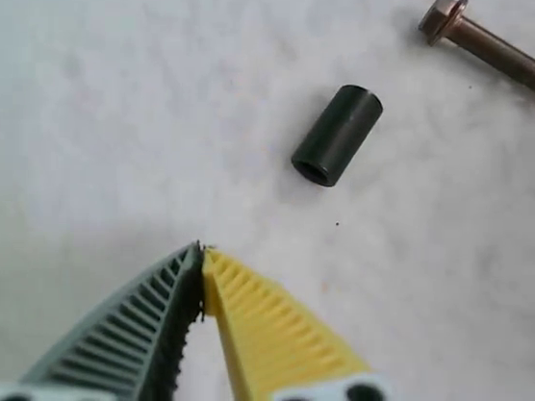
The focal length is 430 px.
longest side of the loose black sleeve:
4 cm
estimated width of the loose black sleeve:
2 cm
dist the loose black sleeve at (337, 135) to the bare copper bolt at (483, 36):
8 cm
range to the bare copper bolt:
17 cm
